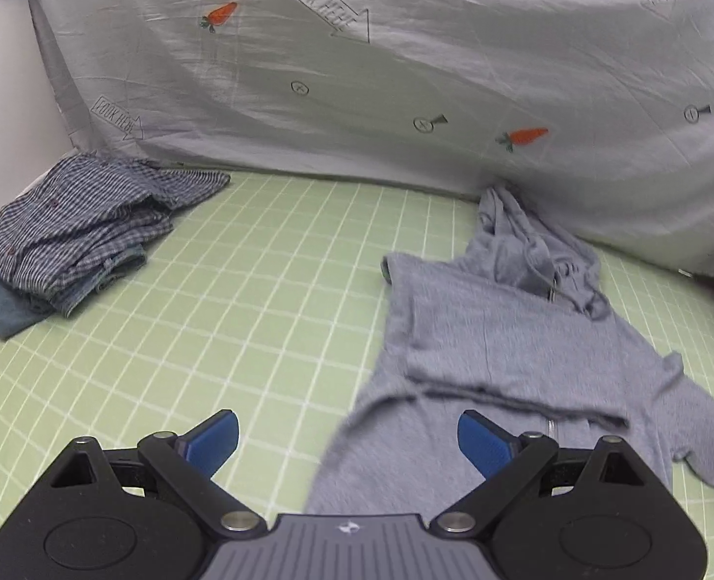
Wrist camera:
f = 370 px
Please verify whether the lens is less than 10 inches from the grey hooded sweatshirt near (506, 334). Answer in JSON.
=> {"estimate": false}
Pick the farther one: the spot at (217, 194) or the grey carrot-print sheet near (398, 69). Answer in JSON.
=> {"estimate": "spot at (217, 194)"}
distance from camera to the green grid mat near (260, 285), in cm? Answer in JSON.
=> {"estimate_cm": 40.5}
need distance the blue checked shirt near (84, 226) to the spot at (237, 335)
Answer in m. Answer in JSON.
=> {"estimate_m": 0.278}
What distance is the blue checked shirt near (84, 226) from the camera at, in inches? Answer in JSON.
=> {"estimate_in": 15.0}
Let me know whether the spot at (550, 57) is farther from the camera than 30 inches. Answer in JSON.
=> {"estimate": false}
